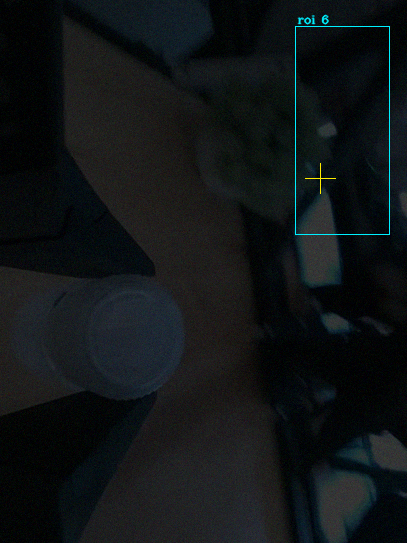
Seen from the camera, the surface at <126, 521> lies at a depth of 28.2 centimetres.
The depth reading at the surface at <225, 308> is 45.0 centimetres.
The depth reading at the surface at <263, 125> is 35.8 centimetres.
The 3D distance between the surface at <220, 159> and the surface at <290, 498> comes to 45.0 centimetres.
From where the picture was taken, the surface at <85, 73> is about 33.8 centimetres away.
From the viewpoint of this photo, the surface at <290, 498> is 48.1 centimetres away.
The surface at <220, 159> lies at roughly 38.7 centimetres from the camera.
